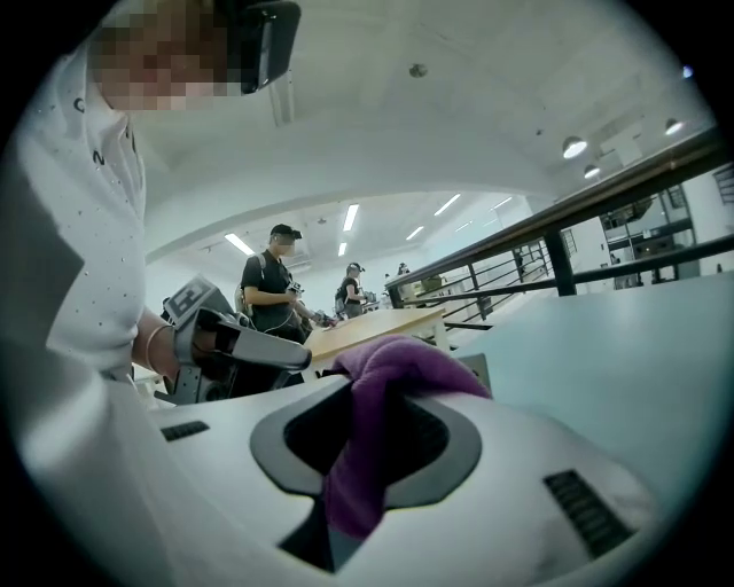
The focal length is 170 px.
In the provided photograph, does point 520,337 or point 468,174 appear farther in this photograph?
point 468,174

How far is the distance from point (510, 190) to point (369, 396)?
14.794 feet

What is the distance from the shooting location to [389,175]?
199.4 centimetres

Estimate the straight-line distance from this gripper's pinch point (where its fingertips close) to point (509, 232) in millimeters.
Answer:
738

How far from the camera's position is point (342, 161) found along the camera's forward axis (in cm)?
182.1

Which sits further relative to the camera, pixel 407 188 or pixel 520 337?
pixel 407 188

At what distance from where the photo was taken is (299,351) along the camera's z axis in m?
0.181

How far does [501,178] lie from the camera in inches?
99.96

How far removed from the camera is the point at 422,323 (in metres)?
0.863

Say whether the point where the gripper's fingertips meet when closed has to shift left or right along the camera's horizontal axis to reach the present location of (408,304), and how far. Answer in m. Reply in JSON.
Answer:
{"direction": "right", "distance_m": 0.398}

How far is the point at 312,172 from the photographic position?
1747 millimetres

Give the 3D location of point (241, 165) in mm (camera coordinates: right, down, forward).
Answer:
(-1515, -1508, 1503)

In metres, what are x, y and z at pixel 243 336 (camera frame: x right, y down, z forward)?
(-0.140, 0.049, 0.166)

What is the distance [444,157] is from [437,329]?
8.913 feet

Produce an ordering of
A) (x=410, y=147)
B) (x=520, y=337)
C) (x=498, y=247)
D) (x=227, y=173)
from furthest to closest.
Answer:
(x=410, y=147) > (x=227, y=173) > (x=498, y=247) > (x=520, y=337)

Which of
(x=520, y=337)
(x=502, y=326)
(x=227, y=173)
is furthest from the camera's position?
(x=227, y=173)

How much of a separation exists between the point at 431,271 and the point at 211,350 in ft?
3.733

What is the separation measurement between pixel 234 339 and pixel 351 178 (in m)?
2.232

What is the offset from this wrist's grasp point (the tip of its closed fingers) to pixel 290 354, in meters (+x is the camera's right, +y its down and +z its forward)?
(-0.079, 0.015, 0.068)

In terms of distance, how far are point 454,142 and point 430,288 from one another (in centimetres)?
242.4

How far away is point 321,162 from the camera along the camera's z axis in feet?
5.776

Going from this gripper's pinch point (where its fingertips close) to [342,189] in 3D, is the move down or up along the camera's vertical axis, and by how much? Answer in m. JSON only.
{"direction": "up", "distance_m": 1.260}

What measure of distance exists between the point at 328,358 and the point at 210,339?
1.967 feet

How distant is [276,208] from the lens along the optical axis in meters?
1.741

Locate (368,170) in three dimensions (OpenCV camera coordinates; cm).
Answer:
(-0.5, -153.9, 191.6)

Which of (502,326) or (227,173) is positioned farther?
(227,173)

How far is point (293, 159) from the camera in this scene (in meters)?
1.668
